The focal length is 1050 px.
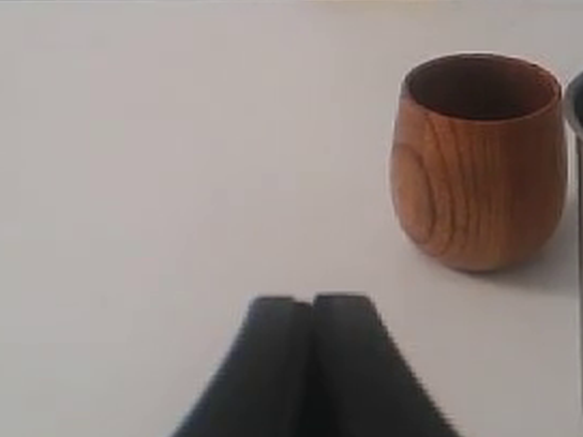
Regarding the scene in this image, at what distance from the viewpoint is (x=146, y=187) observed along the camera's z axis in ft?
1.686

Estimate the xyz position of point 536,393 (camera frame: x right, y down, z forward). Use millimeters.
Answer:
(88, 62, 394)

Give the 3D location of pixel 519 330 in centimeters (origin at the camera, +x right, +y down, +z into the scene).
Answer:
(8.9, 4.3, 42.1)

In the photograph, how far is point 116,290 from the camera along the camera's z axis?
1.470 ft

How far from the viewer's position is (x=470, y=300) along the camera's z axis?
437mm

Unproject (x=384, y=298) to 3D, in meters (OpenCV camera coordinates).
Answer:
(0.038, 0.032, 0.440)

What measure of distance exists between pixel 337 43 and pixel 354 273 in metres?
0.239

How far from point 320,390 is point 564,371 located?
323mm

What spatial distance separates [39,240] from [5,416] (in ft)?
0.355

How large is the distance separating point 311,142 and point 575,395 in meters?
0.208

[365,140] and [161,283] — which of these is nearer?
[161,283]

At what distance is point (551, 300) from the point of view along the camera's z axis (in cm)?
43.6

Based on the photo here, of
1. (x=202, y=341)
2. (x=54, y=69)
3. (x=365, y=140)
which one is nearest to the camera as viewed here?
(x=202, y=341)

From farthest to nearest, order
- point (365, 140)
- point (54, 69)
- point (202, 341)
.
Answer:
point (54, 69)
point (365, 140)
point (202, 341)

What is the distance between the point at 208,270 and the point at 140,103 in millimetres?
164

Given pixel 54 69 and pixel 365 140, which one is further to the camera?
pixel 54 69

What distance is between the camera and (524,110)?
1.455 ft

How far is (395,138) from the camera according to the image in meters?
0.435

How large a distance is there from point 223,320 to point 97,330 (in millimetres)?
50

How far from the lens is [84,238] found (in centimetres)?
47.9

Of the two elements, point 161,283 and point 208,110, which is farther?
point 208,110

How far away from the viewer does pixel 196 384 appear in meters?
0.401

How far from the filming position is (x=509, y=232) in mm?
426
